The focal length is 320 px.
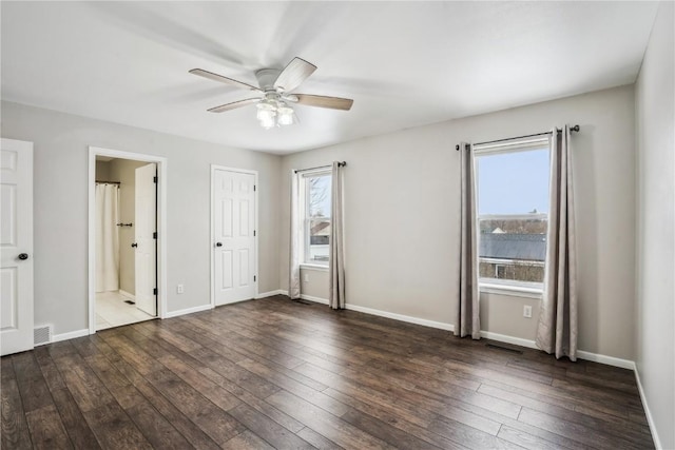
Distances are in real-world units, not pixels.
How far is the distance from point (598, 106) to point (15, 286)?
588cm

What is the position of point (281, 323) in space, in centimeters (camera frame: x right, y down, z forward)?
(-74, 128, 418)

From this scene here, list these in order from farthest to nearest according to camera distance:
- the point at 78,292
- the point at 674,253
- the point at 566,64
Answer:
the point at 78,292 → the point at 566,64 → the point at 674,253

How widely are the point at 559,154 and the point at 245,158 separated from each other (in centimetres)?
435

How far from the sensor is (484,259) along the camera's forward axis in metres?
3.72

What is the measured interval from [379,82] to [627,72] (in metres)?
2.01

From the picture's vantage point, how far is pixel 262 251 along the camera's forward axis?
5672 mm

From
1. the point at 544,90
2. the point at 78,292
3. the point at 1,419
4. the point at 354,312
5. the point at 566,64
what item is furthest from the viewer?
the point at 354,312

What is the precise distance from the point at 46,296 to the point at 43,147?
1.60 m

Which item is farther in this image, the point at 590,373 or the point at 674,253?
the point at 590,373

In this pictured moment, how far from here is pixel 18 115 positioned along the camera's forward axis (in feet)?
10.7

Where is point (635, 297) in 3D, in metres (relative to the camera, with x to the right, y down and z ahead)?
(2.58, 0.63, 2.77)

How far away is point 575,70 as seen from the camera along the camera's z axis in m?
2.59

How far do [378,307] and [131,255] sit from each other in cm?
437

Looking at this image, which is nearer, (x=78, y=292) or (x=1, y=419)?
(x=1, y=419)

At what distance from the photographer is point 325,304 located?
5.19m

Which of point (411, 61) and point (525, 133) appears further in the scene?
point (525, 133)

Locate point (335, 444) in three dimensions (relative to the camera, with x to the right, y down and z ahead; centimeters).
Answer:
(-1, 129, 187)

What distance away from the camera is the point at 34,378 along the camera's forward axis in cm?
266

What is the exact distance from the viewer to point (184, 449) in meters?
1.82

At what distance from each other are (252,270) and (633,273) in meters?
4.89

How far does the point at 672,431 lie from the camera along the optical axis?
60.6 inches

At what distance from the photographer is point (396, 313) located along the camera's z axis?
4367 millimetres
